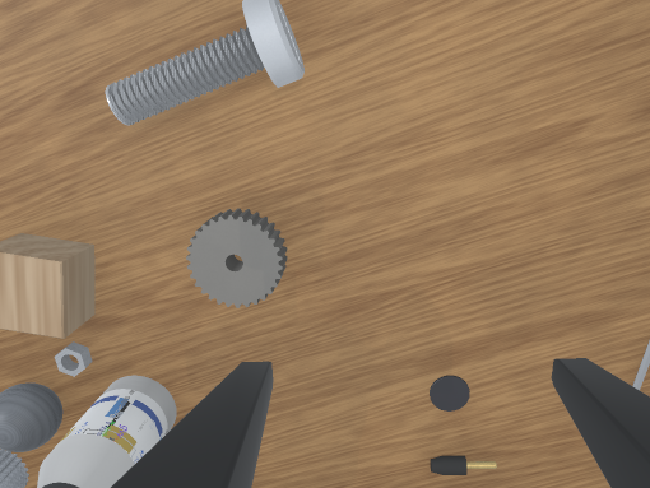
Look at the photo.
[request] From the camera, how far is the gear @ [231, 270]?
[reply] about 26.9 cm
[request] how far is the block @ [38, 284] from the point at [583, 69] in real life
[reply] about 28.2 cm
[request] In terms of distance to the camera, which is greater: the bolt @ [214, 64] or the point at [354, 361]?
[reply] the point at [354, 361]
